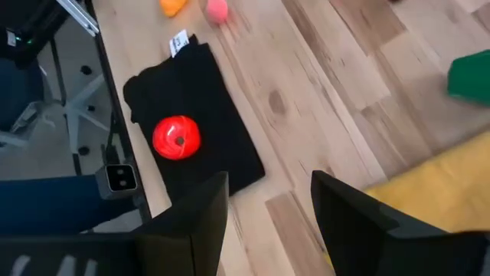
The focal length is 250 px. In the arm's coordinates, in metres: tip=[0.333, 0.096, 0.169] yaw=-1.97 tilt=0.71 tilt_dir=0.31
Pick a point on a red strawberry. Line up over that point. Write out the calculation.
Red strawberry: at (177, 136)
Going straight down, the gripper lands at: (342, 179)
Error right in the image ≈ -0.183 m
Error up in the image ≈ 0.052 m
Image right, in the arm's axes = (cos(yaw), sin(yaw)) = (cos(-1.97), sin(-1.97)) = (-0.389, -0.921)
Image up, in the arm's axes = (-sin(yaw), cos(yaw)) = (0.921, -0.389)
Move = error right × image right + error up × image up = -0.183 × (-0.389, -0.921) + 0.052 × (0.921, -0.389) = (0.119, 0.148) m
Target = tip + move = (0.333, 0.096) + (0.119, 0.148) = (0.452, 0.244) m
Length of the move = √(0.119² + 0.148²) = 0.190 m
Lined up to begin with (within 0.02 m)? 0.190 ≥ 0.02, so no
